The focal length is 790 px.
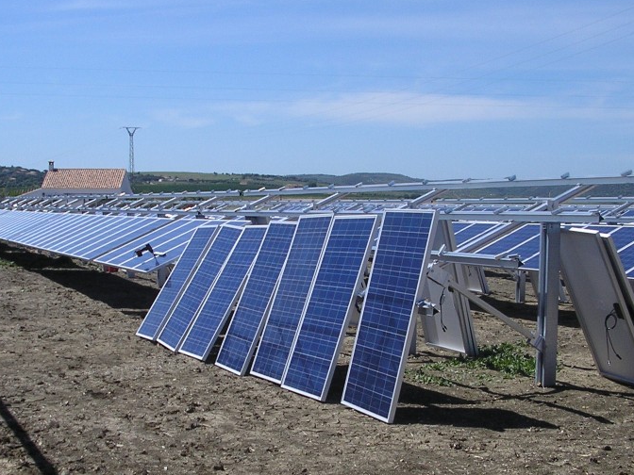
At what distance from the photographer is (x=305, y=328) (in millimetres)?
9961

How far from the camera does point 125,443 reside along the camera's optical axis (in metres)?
7.33

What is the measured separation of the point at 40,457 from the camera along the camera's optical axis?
6839 millimetres

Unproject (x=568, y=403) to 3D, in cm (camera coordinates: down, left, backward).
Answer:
(191, -287, -925)

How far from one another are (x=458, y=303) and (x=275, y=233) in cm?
299

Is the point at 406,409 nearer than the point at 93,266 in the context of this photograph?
Yes

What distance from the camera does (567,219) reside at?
385 inches

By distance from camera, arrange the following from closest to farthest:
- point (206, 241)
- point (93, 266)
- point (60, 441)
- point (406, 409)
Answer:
point (60, 441)
point (406, 409)
point (206, 241)
point (93, 266)

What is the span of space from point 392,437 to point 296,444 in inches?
37.7

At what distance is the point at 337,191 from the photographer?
14009 mm

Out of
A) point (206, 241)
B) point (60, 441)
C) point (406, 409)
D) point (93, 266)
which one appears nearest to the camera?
point (60, 441)

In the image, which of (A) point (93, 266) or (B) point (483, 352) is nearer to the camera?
(B) point (483, 352)

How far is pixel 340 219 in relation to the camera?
10854 mm

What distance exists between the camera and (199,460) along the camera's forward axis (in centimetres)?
695

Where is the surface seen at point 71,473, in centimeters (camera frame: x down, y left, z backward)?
(198, 206, -644)

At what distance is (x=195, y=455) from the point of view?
7073 millimetres

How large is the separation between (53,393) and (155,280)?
13.6 metres

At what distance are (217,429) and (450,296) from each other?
551 cm

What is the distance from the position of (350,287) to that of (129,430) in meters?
3.27

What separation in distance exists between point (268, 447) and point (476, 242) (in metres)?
4.90

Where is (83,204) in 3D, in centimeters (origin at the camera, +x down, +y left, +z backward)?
(-148, 1027, -3447)

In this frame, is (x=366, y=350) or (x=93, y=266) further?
(x=93, y=266)

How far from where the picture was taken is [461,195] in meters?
32.0
